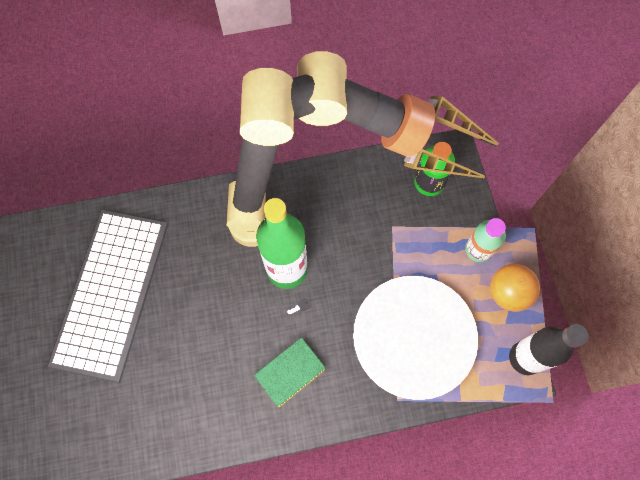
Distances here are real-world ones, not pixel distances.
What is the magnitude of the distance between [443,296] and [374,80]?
3.656 feet

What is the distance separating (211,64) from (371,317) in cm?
127.9

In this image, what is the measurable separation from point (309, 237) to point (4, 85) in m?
1.432

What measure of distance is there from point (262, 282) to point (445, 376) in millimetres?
364

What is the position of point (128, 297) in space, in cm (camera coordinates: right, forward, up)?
(-34.4, 110.7, -10.3)

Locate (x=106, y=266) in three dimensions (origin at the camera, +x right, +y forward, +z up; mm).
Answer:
(-390, 1126, -48)

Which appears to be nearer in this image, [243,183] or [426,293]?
[243,183]

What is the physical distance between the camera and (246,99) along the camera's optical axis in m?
0.741

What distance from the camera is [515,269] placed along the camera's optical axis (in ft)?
3.480

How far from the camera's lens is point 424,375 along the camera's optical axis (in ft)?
3.500

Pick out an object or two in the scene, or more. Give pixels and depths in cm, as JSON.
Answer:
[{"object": "sponge", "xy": [290, 372], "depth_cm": 104.9}]

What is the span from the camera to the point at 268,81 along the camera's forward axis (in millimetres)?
737

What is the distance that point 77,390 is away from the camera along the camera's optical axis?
1069 millimetres

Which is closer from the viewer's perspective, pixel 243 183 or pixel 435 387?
pixel 243 183

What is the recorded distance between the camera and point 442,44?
207.0 centimetres

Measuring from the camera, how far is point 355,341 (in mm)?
1076

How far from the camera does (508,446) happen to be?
165.8 centimetres

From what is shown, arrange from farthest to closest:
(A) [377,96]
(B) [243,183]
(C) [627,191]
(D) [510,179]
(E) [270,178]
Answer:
(D) [510,179], (C) [627,191], (E) [270,178], (B) [243,183], (A) [377,96]
